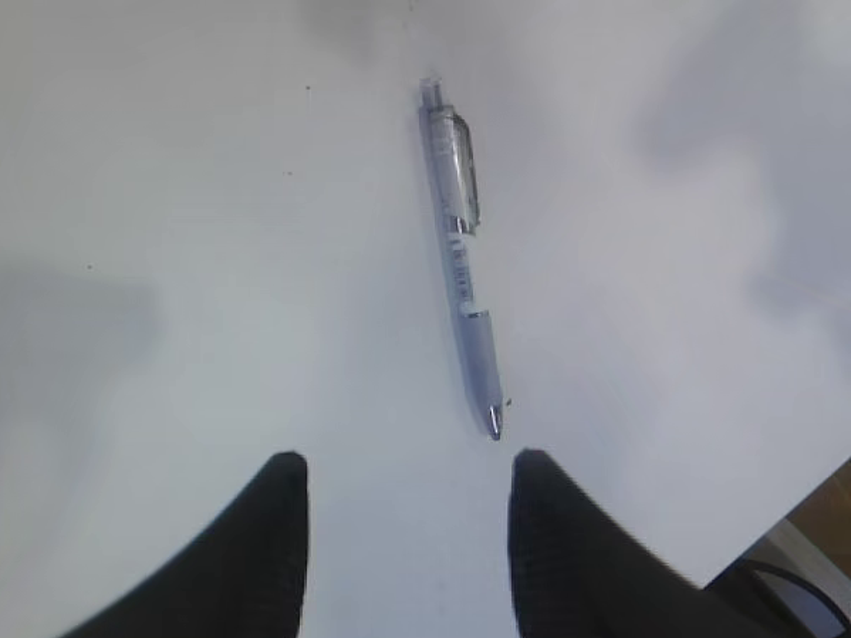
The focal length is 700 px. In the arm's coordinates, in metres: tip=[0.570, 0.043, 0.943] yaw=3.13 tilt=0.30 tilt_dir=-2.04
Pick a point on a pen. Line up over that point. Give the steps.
Pen: at (448, 131)
Where the gripper would land: (349, 352)
Gap right in the image: about 0.039 m
Gap up in the image: about 0.089 m
Image right, in the arm's axes = (cos(yaw), sin(yaw)) = (cos(3.13), sin(3.13)) = (-1.000, 0.012)
Image up, in the arm's axes = (-sin(yaw), cos(yaw)) = (-0.012, -1.000)
Move = gap right * image right + gap up * image up = 0.039 * (-1.000, 0.012) + 0.089 * (-0.012, -1.000) = (-0.040, -0.089) m
New position = tip + move = (0.570, 0.043) + (-0.040, -0.089) = (0.530, -0.046) m
Distance to move = sqrt((-0.040)^2 + (-0.089)^2) = 0.098 m
Lined up before moving (within 0.02 m)? 0.098 >= 0.02, so no
